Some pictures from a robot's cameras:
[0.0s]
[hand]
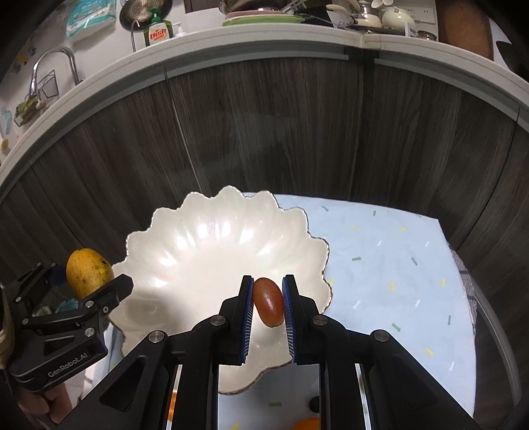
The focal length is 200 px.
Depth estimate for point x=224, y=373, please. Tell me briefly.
Around 6.7 in.
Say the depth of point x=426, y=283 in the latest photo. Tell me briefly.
Roughly 8.9 in.
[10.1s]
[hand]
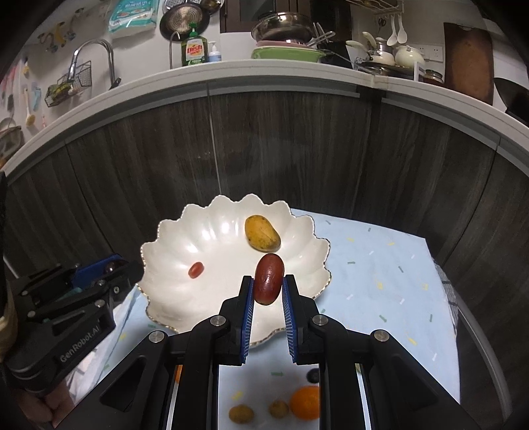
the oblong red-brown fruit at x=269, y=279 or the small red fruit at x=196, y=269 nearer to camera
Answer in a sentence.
The oblong red-brown fruit is in front.
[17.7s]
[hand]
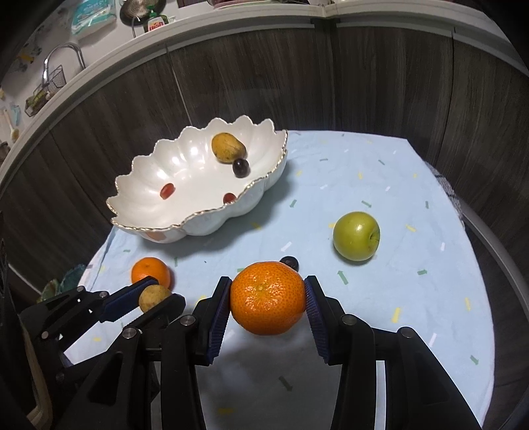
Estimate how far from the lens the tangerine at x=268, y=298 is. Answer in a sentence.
The camera is 3.8 in from the tangerine at x=268, y=298.
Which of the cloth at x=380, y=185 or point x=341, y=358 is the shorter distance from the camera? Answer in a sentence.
Point x=341, y=358 sits closer.
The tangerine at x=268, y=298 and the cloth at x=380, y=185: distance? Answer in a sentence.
It comes to 9.8 in.
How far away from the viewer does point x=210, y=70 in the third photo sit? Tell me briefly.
14.8 in.
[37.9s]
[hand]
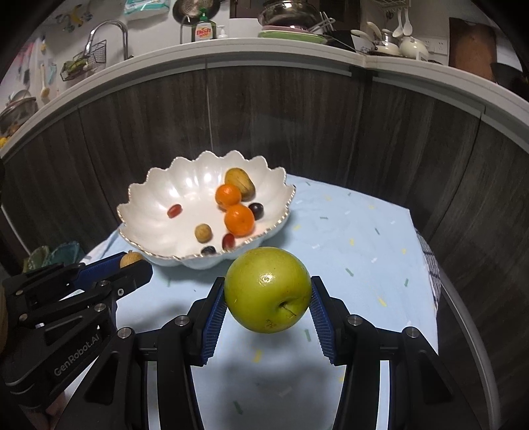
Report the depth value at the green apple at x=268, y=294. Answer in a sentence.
I'd say 3.5 in.
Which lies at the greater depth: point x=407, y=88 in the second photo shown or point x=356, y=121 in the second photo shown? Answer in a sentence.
That's point x=356, y=121 in the second photo shown.
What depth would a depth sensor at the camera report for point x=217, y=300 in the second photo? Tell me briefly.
Close to 11.1 in.
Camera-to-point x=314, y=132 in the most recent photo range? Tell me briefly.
Maybe 21.2 in.
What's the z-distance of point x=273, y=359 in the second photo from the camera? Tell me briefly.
About 8.7 in.
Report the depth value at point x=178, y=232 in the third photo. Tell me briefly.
Approximately 7.8 in.
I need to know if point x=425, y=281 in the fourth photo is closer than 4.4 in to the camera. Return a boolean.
false
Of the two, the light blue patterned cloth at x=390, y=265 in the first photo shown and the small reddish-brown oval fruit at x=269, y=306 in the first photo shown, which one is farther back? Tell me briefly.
The light blue patterned cloth.
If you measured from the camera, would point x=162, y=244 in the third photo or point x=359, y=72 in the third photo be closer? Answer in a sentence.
That's point x=162, y=244 in the third photo.
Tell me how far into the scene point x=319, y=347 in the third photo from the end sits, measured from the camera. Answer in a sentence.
I'd estimate 2.5 in.
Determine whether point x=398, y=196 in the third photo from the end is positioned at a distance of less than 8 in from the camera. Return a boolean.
false
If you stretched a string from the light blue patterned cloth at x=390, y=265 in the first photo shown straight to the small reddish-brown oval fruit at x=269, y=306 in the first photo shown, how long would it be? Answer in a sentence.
The distance is about 9.6 in.
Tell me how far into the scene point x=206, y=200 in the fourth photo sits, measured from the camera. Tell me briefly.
Maybe 14.9 in.
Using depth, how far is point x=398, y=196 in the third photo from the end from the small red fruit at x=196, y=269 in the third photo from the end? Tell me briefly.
Close to 20.1 in.
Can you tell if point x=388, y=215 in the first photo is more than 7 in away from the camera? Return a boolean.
true
